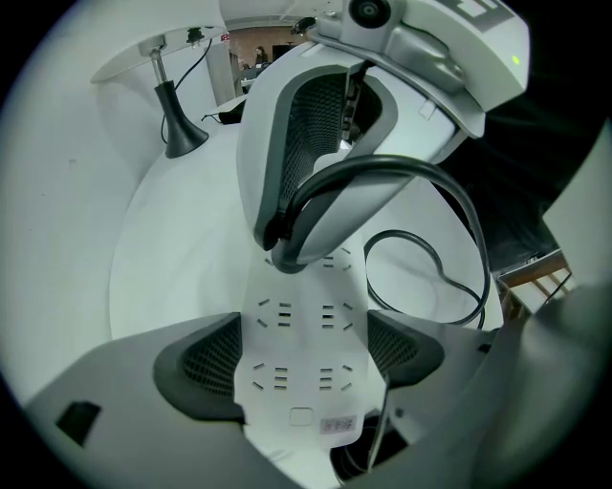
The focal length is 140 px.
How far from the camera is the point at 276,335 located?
8.6 centimetres

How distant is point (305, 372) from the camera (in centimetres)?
7.8

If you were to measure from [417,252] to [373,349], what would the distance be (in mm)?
143

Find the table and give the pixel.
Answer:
[162, 257]

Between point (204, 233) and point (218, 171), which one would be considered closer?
point (204, 233)

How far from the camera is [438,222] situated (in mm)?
176

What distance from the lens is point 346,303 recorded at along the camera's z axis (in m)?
0.10

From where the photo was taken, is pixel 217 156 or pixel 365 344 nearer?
pixel 365 344

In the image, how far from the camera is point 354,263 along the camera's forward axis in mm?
112

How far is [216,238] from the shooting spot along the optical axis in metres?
0.14

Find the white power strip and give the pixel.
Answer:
(298, 395)

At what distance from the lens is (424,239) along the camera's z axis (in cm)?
16.0

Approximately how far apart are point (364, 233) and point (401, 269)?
0.187ft

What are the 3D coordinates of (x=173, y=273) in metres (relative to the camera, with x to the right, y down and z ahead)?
(-0.136, 0.029, 0.115)

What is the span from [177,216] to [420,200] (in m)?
0.35

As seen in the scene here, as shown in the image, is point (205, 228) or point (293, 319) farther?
point (205, 228)

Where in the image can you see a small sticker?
[335, 424]

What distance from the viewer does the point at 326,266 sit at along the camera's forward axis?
10.9cm

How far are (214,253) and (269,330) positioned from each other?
0.09m

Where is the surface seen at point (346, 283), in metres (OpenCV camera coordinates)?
(0.030, 0.029, 0.105)
